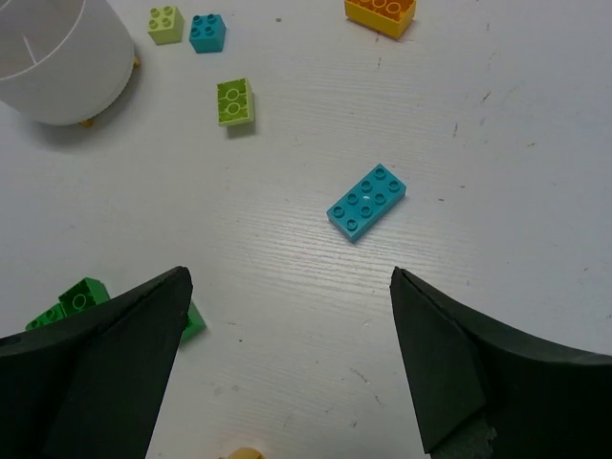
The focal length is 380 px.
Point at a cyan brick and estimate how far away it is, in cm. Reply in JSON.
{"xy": [366, 202], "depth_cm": 31.4}
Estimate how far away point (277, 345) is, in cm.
31.3
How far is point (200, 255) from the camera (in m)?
0.348
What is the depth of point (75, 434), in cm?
7.7
